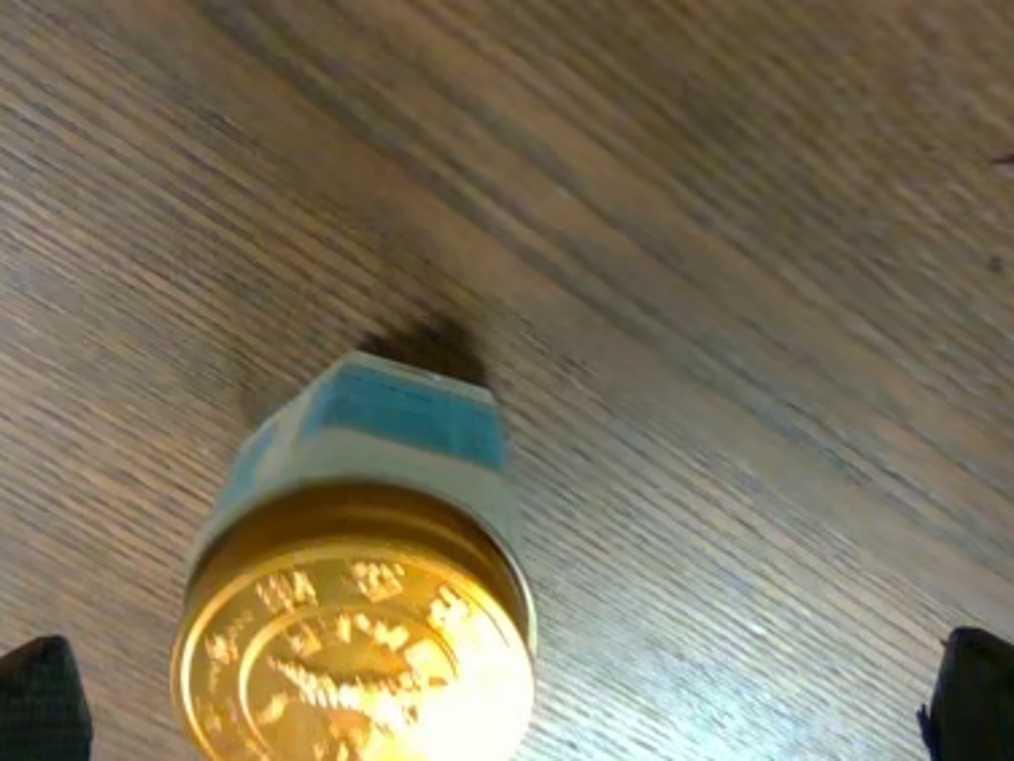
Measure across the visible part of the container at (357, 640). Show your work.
True size ≈ 3.8 cm
Edge pixels: (190, 559), (532, 619)
Apparent size = √((532 - 190)² + (619 - 559)²) = 347 px
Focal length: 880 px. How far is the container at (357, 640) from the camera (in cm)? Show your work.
Depth = focal length × true size / apparent size = 880 × 3.8 / 347 = 9.6 cm
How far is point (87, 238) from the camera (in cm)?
12.8
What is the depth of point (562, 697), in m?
0.16
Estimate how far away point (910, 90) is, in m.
0.13
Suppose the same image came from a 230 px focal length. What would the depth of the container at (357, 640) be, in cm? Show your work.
Depth = focal length × true size / apparent size = 230 × 3.8 / 347 = 2.5 cm
